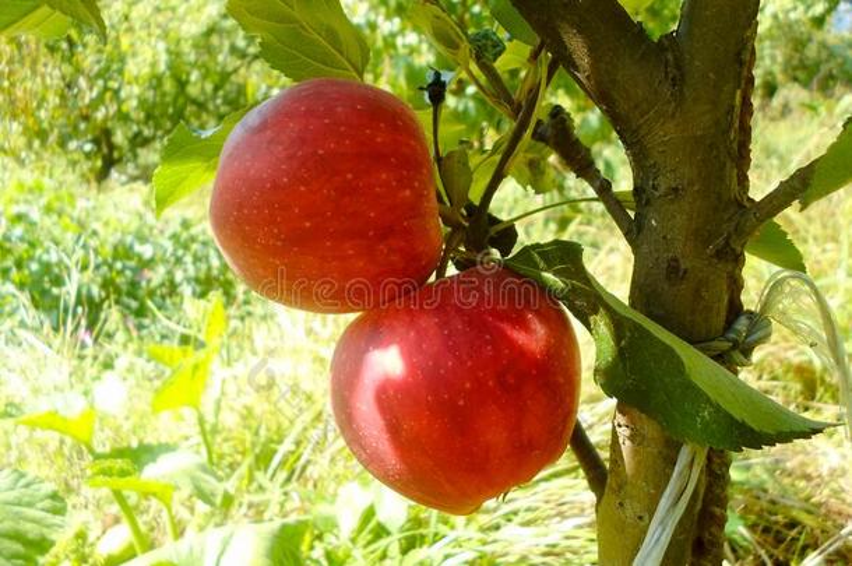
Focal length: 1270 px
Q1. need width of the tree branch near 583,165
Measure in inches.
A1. 0.3 in

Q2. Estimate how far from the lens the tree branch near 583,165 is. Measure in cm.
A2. 41.8 cm

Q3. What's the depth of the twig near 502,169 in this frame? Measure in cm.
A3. 39.5 cm

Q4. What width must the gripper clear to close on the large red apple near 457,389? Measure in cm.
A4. 7.6 cm

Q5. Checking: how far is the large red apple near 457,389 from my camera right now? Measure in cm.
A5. 37.8 cm

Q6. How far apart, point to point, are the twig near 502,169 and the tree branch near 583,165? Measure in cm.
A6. 3.6 cm

